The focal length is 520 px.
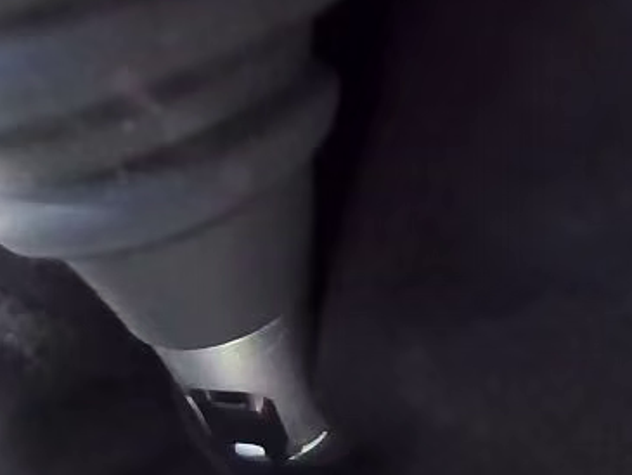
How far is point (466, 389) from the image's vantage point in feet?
0.227

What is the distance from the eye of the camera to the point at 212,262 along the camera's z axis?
0.211ft

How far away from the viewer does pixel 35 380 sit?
8.1 centimetres

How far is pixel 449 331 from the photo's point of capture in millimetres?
71

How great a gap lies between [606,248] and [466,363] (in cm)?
2.5

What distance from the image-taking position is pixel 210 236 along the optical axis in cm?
6.2

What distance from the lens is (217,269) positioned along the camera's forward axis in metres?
0.065

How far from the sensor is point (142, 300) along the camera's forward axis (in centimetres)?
6.5

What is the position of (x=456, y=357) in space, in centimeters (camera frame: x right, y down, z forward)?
(1.9, 1.6, 7.0)

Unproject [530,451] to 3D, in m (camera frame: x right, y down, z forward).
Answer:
(0.027, 0.027, 0.066)

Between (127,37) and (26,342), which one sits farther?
(26,342)

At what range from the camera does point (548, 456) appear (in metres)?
0.065

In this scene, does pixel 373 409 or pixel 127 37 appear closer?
pixel 127 37

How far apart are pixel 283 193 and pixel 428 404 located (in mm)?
35

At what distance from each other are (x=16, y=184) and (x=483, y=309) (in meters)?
0.059

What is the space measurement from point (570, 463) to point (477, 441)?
1.1 cm

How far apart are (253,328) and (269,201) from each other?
0.72 inches

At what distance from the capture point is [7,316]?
8.1cm

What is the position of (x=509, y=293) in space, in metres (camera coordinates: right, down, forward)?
(0.027, 0.008, 0.072)
